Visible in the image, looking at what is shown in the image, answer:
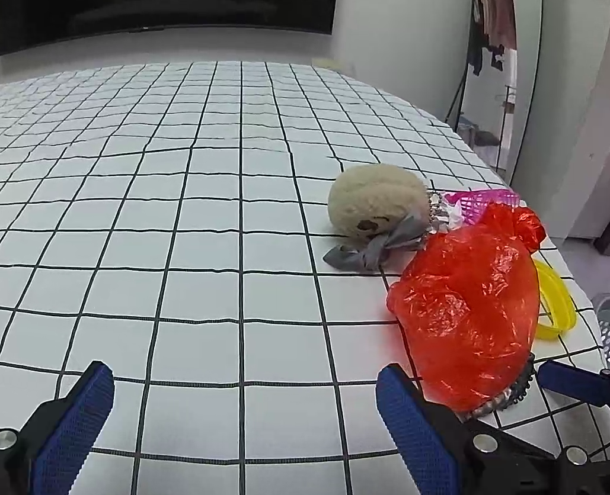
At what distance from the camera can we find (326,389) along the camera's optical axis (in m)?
0.170

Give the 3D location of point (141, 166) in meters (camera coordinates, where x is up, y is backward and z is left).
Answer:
(0.076, -0.298, 0.144)

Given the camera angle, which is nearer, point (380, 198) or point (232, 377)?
point (232, 377)

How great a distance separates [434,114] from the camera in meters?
1.572

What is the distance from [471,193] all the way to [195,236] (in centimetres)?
23.4

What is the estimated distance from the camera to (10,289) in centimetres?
17.4

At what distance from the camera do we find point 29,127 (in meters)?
0.352

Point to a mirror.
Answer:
[507,44]

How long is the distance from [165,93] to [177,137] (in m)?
0.166

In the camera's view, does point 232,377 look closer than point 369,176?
Yes

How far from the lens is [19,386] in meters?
0.132

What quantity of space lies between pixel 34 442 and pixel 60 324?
0.438ft

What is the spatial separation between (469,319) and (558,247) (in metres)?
2.075

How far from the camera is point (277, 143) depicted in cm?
36.2

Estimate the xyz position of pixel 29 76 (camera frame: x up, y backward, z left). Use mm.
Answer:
(775, -1095, 1136)

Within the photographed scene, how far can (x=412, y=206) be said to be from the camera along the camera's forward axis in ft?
0.694

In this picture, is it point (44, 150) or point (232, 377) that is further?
point (44, 150)

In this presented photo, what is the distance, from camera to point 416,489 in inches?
5.32
